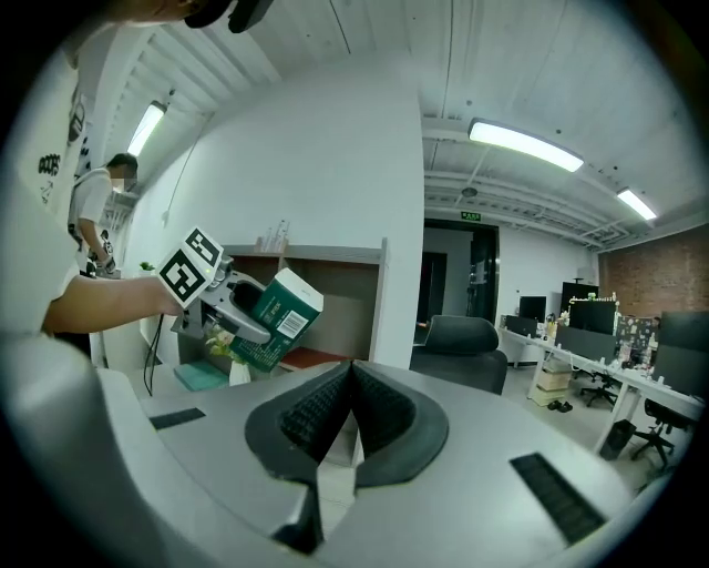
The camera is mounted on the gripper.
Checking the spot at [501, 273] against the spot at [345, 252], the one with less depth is the spot at [345, 252].
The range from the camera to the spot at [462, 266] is 3.44 metres.
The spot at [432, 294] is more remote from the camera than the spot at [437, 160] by 1.85 metres.
